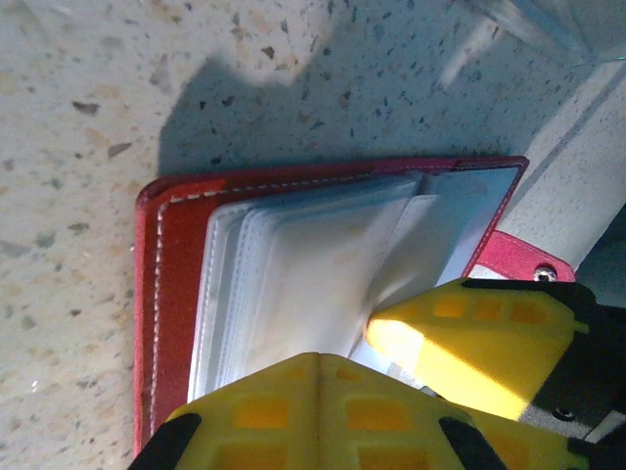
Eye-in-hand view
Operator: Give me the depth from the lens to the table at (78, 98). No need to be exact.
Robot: 52 mm
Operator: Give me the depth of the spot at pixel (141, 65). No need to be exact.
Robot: 55 mm
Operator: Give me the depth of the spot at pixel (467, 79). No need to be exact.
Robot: 111 mm
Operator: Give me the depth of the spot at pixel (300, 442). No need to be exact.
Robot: 57 mm
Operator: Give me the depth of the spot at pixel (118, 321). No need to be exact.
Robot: 77 mm
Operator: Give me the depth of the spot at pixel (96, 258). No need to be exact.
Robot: 67 mm
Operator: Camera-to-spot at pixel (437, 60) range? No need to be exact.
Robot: 98 mm
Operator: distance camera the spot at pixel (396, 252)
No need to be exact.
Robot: 123 mm
